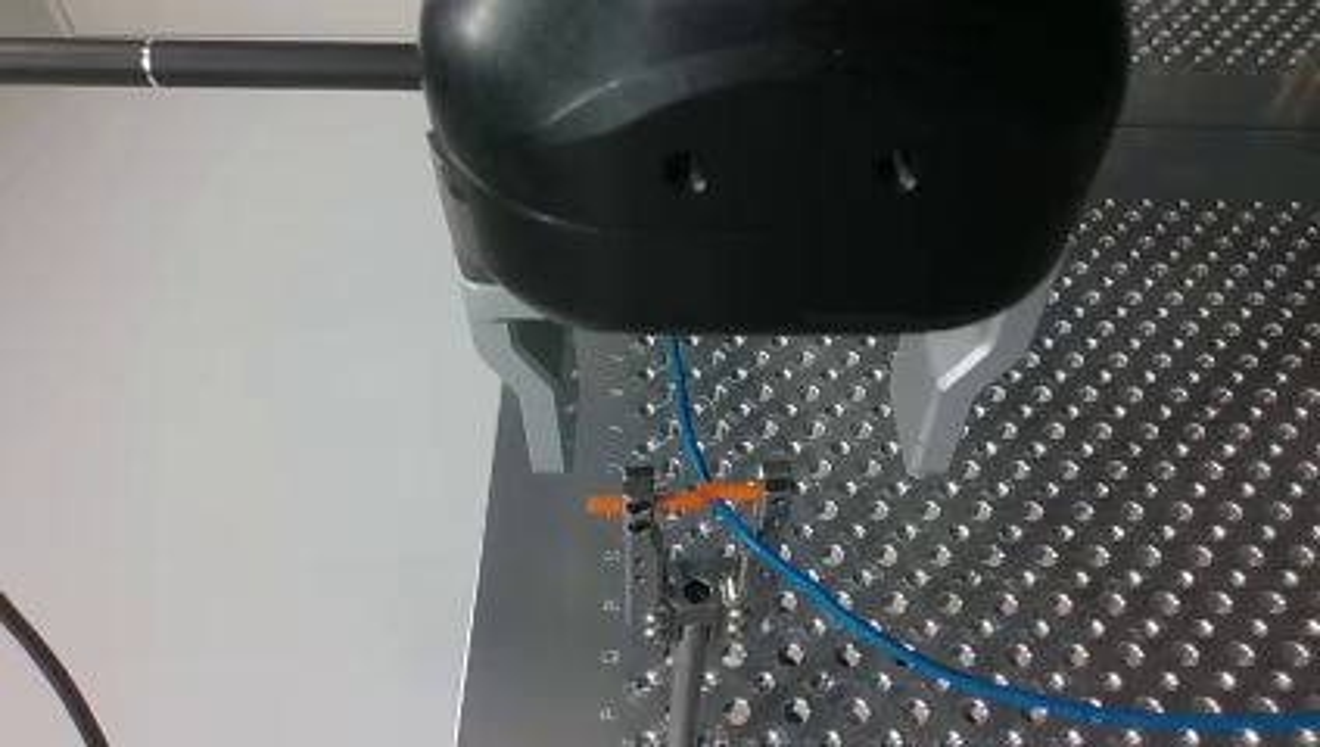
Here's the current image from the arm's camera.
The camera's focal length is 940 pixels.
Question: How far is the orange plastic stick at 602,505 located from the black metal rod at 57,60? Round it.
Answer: 60 centimeters.

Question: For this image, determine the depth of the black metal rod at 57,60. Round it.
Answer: 59 centimeters.

